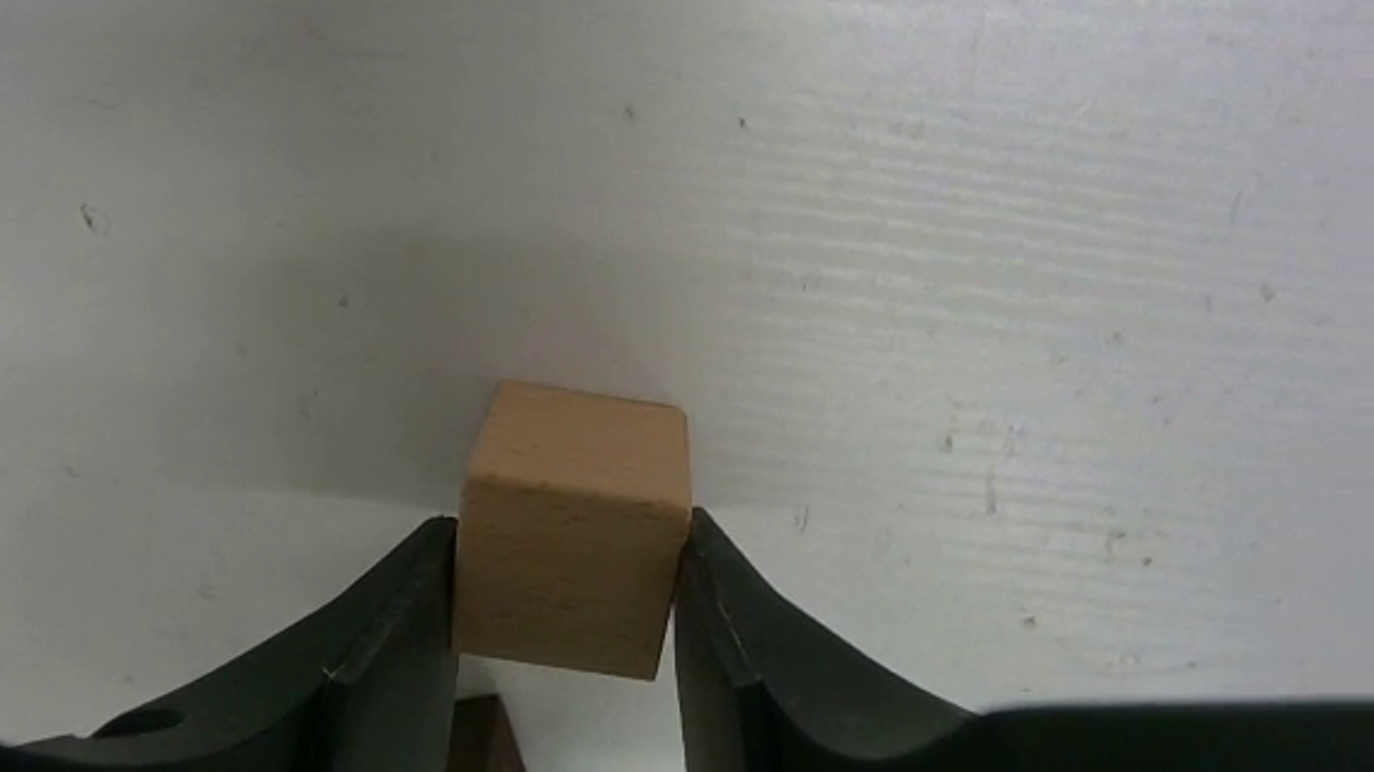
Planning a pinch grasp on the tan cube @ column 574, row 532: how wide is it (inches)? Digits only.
1.2
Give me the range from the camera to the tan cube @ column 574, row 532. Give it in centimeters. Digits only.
12.9
